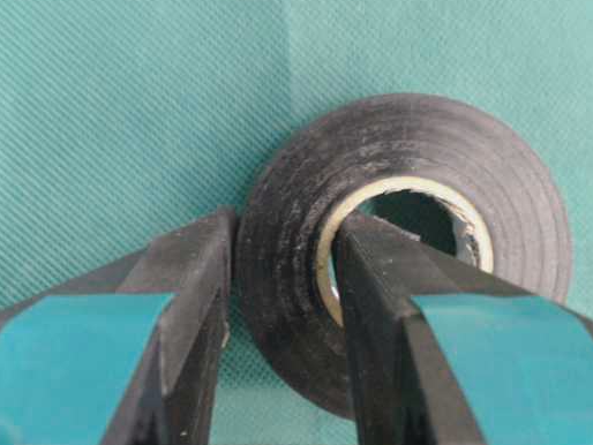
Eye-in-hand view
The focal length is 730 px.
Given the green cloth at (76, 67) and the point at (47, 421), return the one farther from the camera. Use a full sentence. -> Of the green cloth at (76, 67) and the point at (47, 421), the one sitting further away is the green cloth at (76, 67).
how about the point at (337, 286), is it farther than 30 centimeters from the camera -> No
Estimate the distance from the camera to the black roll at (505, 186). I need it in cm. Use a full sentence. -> The black roll at (505, 186) appears at a camera distance of 14.4 centimeters.
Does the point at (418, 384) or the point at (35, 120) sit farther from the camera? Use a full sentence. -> Checking the point at (418, 384) against the point at (35, 120), the farther from the camera turns out to be the point at (35, 120).
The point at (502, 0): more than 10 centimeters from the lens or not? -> Yes
